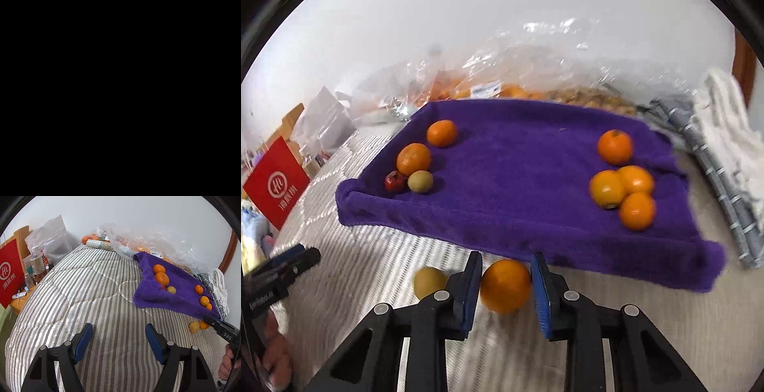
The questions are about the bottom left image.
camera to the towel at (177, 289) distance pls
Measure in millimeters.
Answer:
244 mm
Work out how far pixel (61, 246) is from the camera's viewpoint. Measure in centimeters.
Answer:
30.5 cm
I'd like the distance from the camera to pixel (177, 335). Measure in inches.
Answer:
5.6 in
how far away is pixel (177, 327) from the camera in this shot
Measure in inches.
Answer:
6.2 in
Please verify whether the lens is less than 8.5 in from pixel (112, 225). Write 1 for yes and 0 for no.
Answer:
0
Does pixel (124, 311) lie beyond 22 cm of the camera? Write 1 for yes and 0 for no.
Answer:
0
